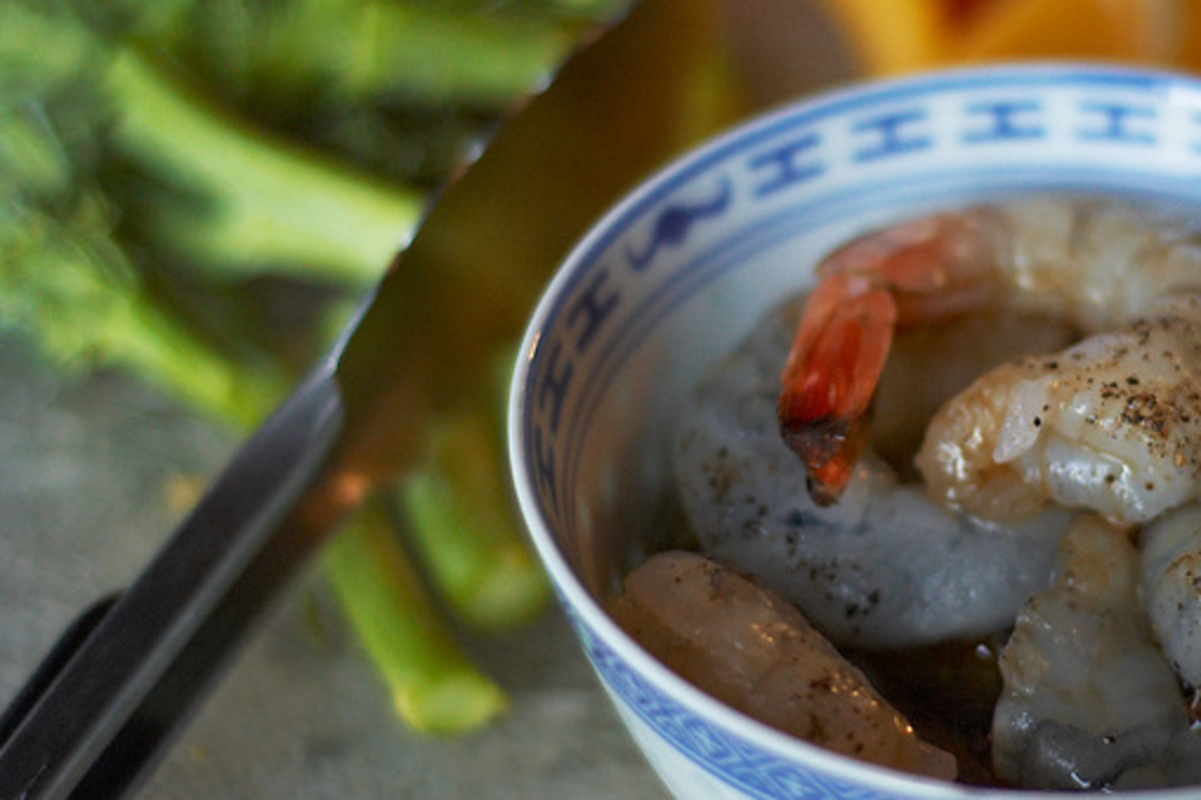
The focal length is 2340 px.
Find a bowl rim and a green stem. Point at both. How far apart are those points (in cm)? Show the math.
Bowl rim: at (1008, 796), depth ≈ 20.5 cm
Green stem: at (253, 187), depth ≈ 35.1 cm
Gap in the image plane ≈ 12.4 cm
Depth gap = 35.1 - 20.5 = 14.6 cm
Total distance = sqrt(gap in the image plane^2 + depth gap^2) = sqrt(12.4^2 + 14.6^2) = 19.2 cm
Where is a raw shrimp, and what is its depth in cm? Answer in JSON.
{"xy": [1077, 402], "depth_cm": 25.0}
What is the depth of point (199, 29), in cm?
37.7
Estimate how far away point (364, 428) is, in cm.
29.4
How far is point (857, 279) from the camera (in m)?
0.269
